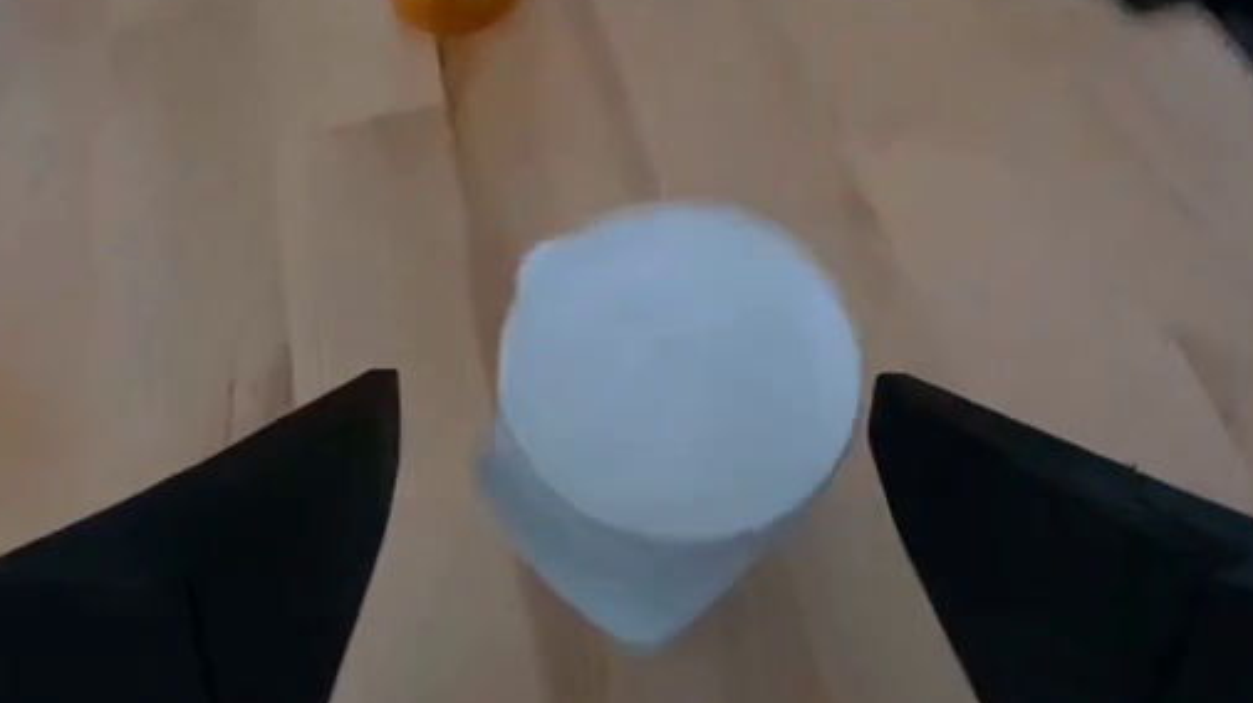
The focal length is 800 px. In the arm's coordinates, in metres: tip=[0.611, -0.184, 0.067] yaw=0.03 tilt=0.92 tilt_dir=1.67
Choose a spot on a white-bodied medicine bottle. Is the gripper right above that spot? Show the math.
White-bodied medicine bottle: pixel (674, 384)
Going straight down, the gripper lands at: (654, 416)
Offset right in the picture ≈ 0.002 m
Offset up in the picture ≈ -0.008 m (measured in the arm's xy plane; from this camera angle, the point appears above the landing spot)
Picture right, in the arm's axes = (cos(yaw), sin(yaw)) = (cos(0.03), sin(0.03)) = (1.000, 0.030)
Picture up, in the arm's axes = (-sin(yaw), cos(yaw)) = (-0.030, 1.000)
Move = offset right × picture right + offset up × picture up = 0.002 × (1.000, 0.030) + (-0.008) × (-0.030, 1.000) = (0.002, -0.008) m
Target = tip + move = (0.611, -0.184) + (0.002, -0.008) = (0.613, -0.192) m
Distance to move = √(0.002² + (-0.008)²) = 0.008 m
Lined up (within 0.02 m)? 0.008 < 0.02, so yes
